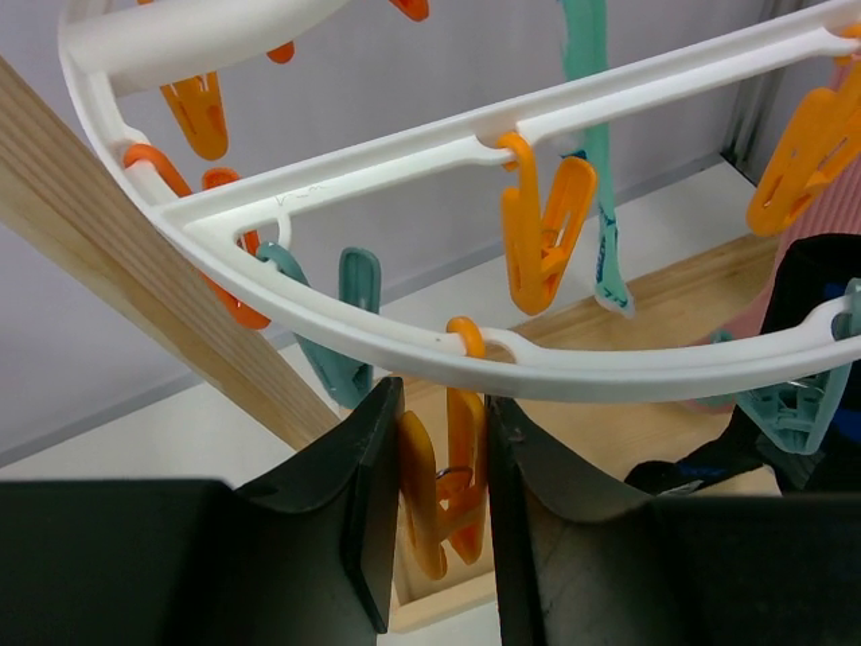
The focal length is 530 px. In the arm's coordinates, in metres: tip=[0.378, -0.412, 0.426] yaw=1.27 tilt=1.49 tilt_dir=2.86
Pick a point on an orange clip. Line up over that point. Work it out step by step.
Orange clip: pixel (459, 485)
Spot straight below the gripper: (527, 596)
Gap right in the image ≈ 0.005 m (measured in the arm's xy plane; from this camera angle, the point appears left of the landing spot)
Gap up in the image ≈ -0.027 m (measured in the arm's xy plane; from this camera angle, the point appears above the landing spot)
Image right, in the arm's axes = (cos(yaw), sin(yaw)) = (cos(1.27), sin(1.27)) = (0.296, 0.955)
Image up, in the arm's axes = (-sin(yaw), cos(yaw)) = (-0.955, 0.296)
Move = gap right · image right + gap up · image up = 0.005 · (0.296, 0.955) + (-0.027) · (-0.955, 0.296) = (0.027, -0.003) m
Goal = tip + move = (0.378, -0.412) + (0.027, -0.003) = (0.405, -0.415) m
Length of the move = √(0.027² + (-0.003)²) = 0.027 m
Lined up to begin with (within 0.02 m)? 0.027 ≥ 0.02, so no
